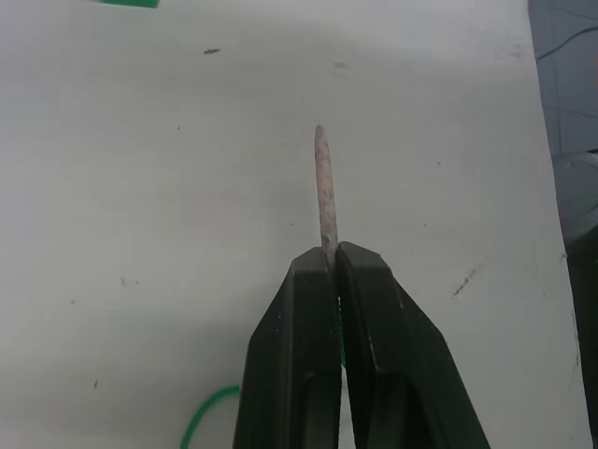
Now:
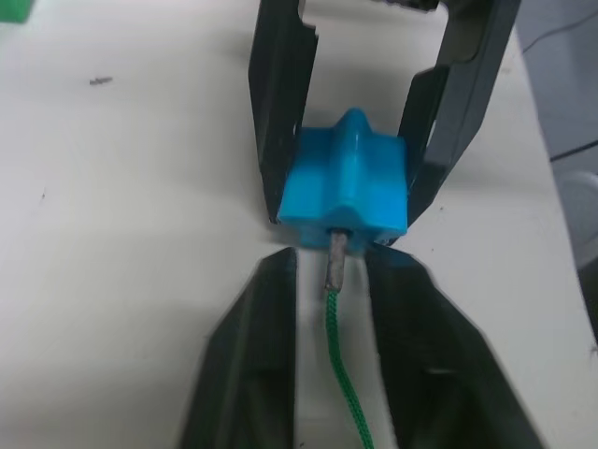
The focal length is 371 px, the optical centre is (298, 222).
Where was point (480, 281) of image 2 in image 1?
[482, 194]
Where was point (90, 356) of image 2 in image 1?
[216, 219]
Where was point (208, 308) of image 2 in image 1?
[292, 195]
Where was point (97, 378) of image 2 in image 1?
[221, 232]
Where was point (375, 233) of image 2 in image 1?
moved
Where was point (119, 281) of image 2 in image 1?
[232, 175]
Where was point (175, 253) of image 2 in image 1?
[268, 160]
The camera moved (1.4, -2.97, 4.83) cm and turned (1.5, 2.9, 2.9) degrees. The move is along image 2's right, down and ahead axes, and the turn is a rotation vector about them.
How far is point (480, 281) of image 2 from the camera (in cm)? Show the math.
Match in image 1: (482, 194)
Lens distortion: small
Corrected for the turn = (482, 194) rotated by (-1.5, -2.9, -2.9) degrees = (457, 196)
Shift in y = 196 - 281 = -85 px
Pixels from centre = 196 - 222 = -26 px
Depth = (focal length × move down - pixels from centre × move ahead) / shift = (371 × (-2.97) - (-26) × 4.83) / (-85) = (-1101.87 - (-125.58)) / (-85) = -976.29 / (-85) = 11.5 cm
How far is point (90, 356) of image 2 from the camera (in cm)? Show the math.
Match in image 1: (216, 219)
Lens distortion: small
Corrected for the turn = (216, 219) rotated by (-1.5, -2.9, -2.9) degrees = (196, 233)
Shift in y = 233 - 356 = -123 px
Pixels from centre = 233 - 222 = 11 px
Depth = (focal length × move down - pixels from centre × move ahead) / shift = (371 × (-2.97) - 11 × 4.83) / (-123) = (-1101.87 - 53.13) / (-123) = -1155 / (-123) = 9.4 cm
